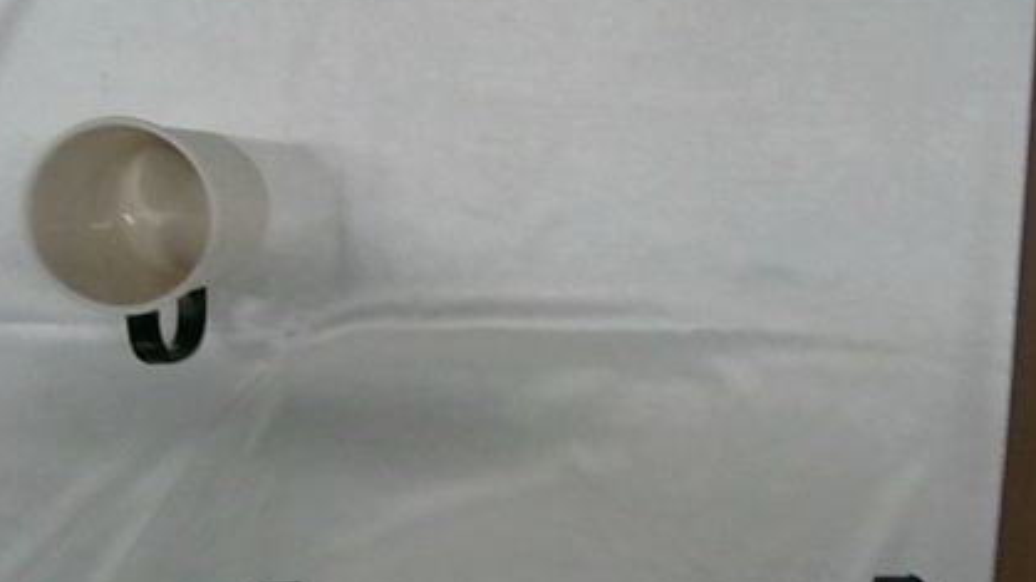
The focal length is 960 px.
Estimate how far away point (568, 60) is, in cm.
54.4
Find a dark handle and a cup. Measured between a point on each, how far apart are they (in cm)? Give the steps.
Dark handle: at (152, 350), depth ≈ 49.2 cm
Cup: at (142, 214), depth ≈ 53.5 cm
Offset in the image plane ≈ 7.7 cm
Depth offset = 53.5 - 49.2 = 4.3 cm
Distance = √(offset in the image plane² + depth offset²) = √(7.7² + 4.3²) = 8.8 cm
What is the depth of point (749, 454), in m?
0.567
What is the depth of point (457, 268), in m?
0.552
